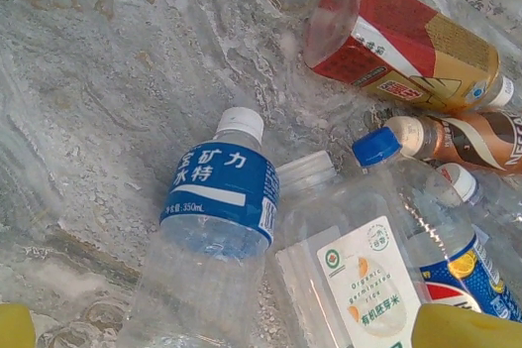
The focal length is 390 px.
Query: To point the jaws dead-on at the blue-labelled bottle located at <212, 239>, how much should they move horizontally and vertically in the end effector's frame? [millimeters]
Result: left 5 millimeters, down 39 millimeters
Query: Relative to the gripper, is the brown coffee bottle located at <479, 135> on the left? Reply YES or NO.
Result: NO
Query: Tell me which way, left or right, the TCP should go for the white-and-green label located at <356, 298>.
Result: right
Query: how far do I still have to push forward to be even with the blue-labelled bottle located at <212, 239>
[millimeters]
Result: 94 millimeters
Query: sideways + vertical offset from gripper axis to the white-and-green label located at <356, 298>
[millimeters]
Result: right 81 millimeters, down 93 millimeters
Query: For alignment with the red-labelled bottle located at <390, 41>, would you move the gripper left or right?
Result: right
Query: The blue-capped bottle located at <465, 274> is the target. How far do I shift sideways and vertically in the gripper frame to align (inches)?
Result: right 6.5 inches, down 3.9 inches
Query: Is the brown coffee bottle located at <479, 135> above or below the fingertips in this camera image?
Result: above
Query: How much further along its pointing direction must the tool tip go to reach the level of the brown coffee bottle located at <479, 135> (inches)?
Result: 8.8 inches
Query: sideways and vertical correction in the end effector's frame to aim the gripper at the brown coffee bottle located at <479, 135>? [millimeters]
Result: right 203 millimeters, down 27 millimeters
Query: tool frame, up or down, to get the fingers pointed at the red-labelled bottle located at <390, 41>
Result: up
